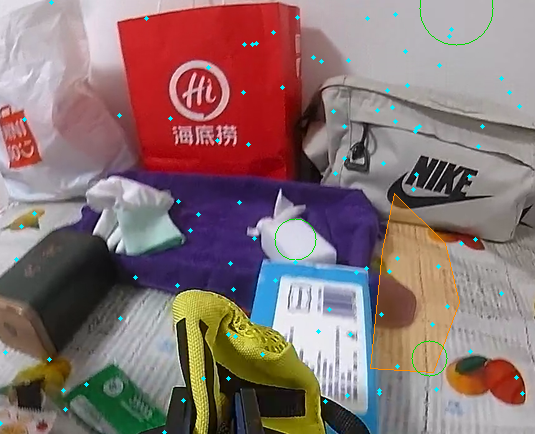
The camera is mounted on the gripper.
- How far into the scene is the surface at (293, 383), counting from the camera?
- Approximately 0.127 meters
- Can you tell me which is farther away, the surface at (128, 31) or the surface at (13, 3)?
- The surface at (13, 3)
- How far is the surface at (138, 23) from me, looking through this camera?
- Approximately 0.465 meters
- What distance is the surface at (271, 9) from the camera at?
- Approximately 0.429 meters
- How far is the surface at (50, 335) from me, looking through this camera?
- Approximately 0.276 meters
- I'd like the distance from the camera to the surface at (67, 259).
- Approximately 0.314 meters
